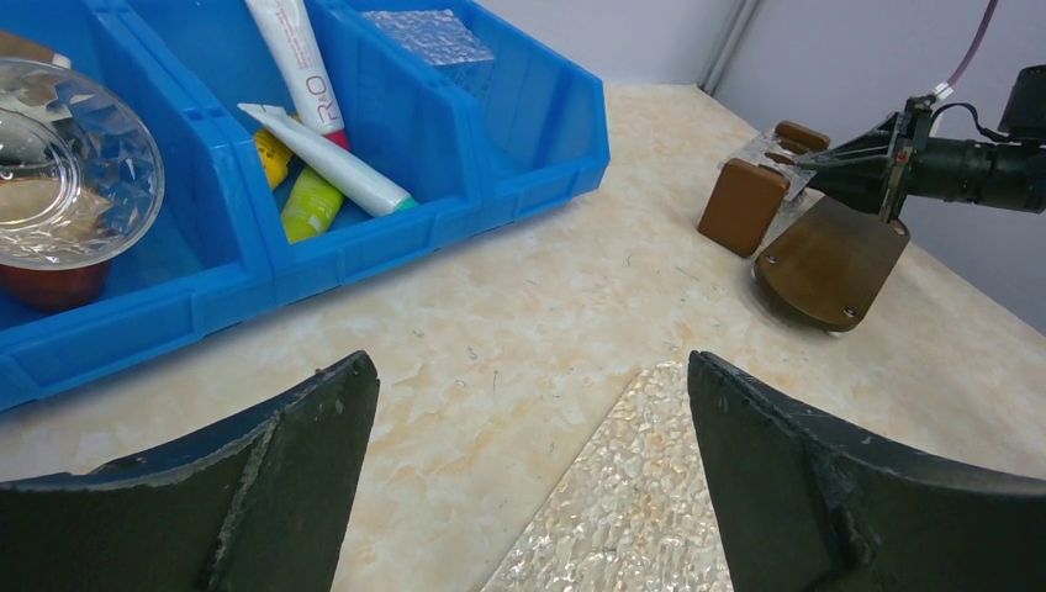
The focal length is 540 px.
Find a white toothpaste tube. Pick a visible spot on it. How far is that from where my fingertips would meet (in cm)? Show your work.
Where the fingertips would meet: pixel (531, 365), depth ≈ 14.9 cm
White toothpaste tube: pixel (310, 73), depth ≈ 42.0 cm
Ahead = object depth - fingertip depth = 42.0 - 14.9 = 27.1 cm
Right of the fingertips ≈ -17.6 cm
Down from the fingertips ≈ -19.6 cm
Total distance = √(ahead² + right² + down²) = √(27.1² + (-17.6)² + (-19.6)²) = 37.8 cm
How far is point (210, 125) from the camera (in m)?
0.270
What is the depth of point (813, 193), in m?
0.671
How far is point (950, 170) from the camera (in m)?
0.479
